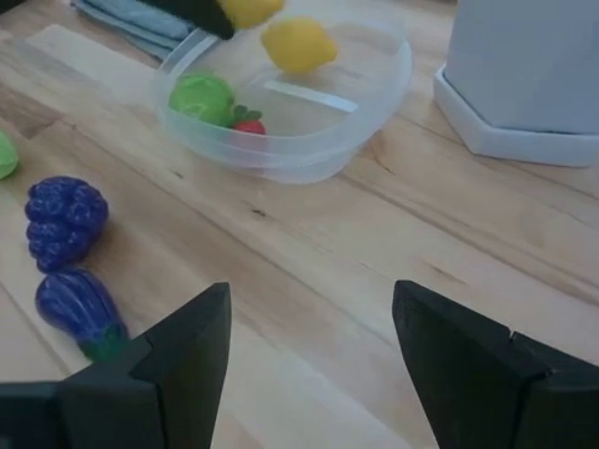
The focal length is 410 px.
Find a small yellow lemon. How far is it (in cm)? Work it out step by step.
Pixel: (300, 45)
Edges: (269, 58), (325, 30)
Size in the image = √((325 − 269)² + (58 − 30)²) = 63 px
Actual size ≈ 4.9 cm
Depth = focal length × actual size / size in the image = 410 × 4.9 / 63 = 31.9 cm
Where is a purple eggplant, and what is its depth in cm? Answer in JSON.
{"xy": [75, 304], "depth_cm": 22.2}
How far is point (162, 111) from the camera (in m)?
0.279
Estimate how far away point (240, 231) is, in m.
0.269
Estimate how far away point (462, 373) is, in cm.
7.3
